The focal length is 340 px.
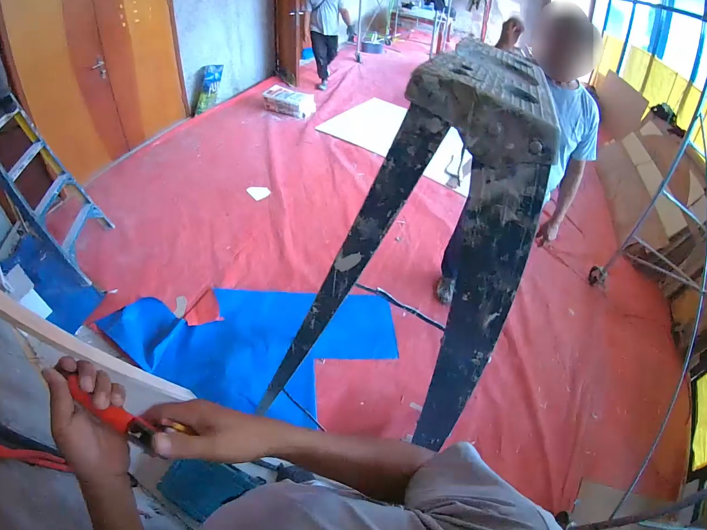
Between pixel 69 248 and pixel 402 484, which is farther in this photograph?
pixel 69 248

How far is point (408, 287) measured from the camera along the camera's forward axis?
199.9 centimetres

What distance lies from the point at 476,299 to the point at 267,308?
4.936 ft

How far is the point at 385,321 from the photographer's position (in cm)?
180.8

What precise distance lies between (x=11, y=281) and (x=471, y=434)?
8.877ft

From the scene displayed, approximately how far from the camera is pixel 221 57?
9.915 ft

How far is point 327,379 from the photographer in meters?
1.558

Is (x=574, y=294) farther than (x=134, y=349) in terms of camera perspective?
Yes

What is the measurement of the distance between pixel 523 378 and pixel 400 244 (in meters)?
1.135

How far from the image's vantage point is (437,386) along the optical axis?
1.801ft

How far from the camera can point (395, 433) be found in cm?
140.5

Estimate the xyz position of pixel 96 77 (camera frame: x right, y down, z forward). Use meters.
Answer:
(-2.053, -1.583, 1.876)

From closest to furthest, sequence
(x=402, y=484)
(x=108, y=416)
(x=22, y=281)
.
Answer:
(x=108, y=416) < (x=402, y=484) < (x=22, y=281)

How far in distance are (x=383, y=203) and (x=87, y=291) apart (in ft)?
6.927

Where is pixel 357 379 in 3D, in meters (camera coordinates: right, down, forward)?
(0.029, 0.553, 1.588)

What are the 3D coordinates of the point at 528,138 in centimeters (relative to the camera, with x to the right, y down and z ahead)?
(15.2, -10.4, 24.8)

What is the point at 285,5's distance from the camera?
10.140ft

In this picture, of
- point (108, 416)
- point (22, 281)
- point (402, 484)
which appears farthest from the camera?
point (22, 281)

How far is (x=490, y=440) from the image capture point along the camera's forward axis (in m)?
1.440

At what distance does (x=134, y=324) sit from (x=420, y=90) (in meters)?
1.795

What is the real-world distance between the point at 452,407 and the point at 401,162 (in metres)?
0.457

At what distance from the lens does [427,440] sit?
2.216ft

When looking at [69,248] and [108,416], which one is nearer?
[108,416]
